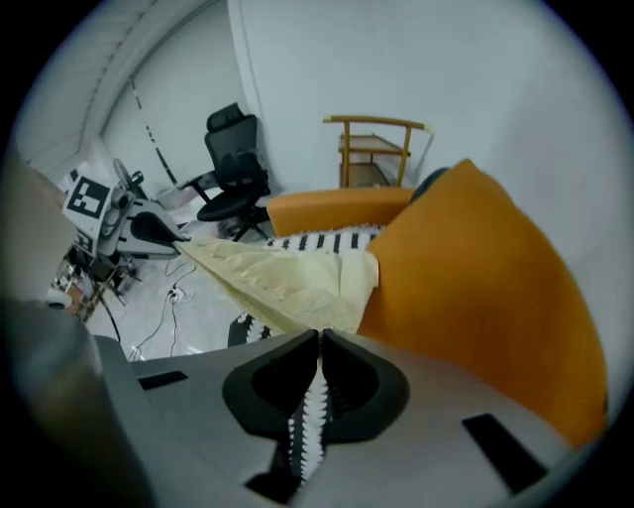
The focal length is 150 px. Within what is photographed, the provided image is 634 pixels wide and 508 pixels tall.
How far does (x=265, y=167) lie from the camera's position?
4.483 feet

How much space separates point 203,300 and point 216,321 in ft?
0.885

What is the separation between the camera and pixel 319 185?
1445mm

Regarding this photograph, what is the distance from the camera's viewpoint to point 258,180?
1085 millimetres

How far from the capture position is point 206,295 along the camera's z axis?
3.365 ft

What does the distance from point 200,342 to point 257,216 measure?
4.025ft

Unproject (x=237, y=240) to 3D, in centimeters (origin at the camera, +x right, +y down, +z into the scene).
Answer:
(-77.6, -13.7, 129.8)

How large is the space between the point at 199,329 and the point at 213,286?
0.373m

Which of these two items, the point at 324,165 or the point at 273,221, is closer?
the point at 273,221

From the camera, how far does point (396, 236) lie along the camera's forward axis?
31.8 centimetres

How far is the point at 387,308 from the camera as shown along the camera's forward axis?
0.801 feet

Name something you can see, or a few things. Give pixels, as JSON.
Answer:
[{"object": "shorts", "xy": [288, 278]}]

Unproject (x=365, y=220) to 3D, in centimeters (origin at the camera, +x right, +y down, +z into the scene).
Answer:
(17.9, -13.7, 57.5)

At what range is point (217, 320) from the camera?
0.875 meters

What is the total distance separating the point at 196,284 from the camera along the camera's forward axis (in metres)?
1.110

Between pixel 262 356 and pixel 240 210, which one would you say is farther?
pixel 240 210

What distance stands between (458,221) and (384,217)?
382mm

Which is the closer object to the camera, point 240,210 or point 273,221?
point 273,221
